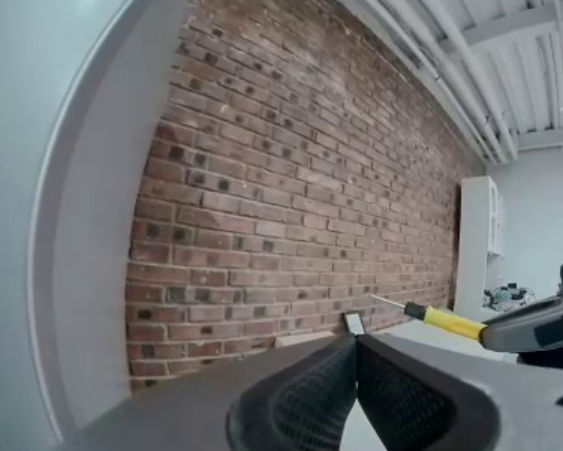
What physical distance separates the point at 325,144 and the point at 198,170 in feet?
1.743

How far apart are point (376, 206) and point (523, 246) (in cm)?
246.7

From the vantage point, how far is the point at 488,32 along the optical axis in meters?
0.854

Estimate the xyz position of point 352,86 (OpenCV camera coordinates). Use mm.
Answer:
(329, -728, 1022)

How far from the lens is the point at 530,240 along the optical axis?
64.73 inches

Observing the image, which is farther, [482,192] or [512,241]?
[512,241]

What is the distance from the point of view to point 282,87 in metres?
0.844

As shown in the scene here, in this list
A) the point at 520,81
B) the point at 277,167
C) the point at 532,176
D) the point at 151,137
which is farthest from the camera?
the point at 532,176

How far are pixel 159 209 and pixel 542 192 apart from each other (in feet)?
11.769

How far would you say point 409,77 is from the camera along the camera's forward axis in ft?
4.250

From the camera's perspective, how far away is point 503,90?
135.3 cm

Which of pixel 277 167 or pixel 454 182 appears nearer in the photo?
pixel 277 167

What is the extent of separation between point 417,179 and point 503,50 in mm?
1473

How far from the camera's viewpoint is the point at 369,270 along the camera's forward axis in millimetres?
1067

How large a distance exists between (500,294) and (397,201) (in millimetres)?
1492

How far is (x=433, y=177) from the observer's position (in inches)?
55.58

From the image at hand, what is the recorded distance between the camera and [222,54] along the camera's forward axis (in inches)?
28.72

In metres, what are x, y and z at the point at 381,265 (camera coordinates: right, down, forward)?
(0.522, 0.221, 1.114)

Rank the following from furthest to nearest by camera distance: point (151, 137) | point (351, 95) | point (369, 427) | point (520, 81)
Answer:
point (520, 81) > point (351, 95) > point (151, 137) > point (369, 427)

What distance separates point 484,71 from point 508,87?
15.27 inches

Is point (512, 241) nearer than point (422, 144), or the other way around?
point (422, 144)

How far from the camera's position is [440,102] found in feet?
5.007

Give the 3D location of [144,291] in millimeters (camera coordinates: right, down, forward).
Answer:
(-406, 186, 644)
